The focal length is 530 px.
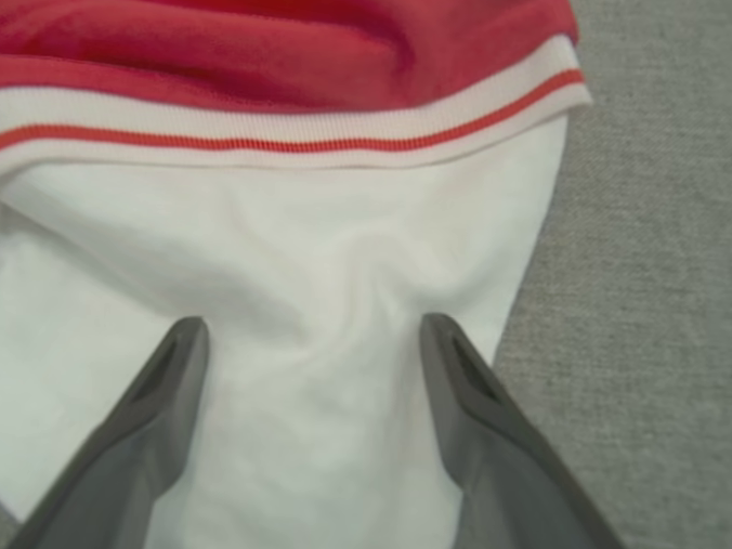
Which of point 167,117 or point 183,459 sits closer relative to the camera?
point 183,459

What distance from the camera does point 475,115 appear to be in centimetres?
12.5

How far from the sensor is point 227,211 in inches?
4.32

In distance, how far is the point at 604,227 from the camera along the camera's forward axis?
0.407 ft

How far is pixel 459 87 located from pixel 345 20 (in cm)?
3.0

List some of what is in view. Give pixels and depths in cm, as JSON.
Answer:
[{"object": "white sleeve", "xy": [295, 227], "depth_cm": 11.3}]

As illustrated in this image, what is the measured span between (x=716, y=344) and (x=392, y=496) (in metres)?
0.070

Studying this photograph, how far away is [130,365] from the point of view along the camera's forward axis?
0.330ft

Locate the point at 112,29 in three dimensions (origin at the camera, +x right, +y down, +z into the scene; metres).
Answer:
(-0.055, -0.053, 0.109)

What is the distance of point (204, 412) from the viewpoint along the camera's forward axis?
96 mm

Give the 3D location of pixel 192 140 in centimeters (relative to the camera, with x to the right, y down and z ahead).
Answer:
(-3.8, -3.0, 11.4)

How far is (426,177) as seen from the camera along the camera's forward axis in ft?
0.403

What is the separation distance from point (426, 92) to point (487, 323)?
0.054m

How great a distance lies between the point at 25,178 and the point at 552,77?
0.370 feet

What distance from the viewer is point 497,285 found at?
113 millimetres

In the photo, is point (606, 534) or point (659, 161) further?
point (659, 161)

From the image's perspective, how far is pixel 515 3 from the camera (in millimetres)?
121
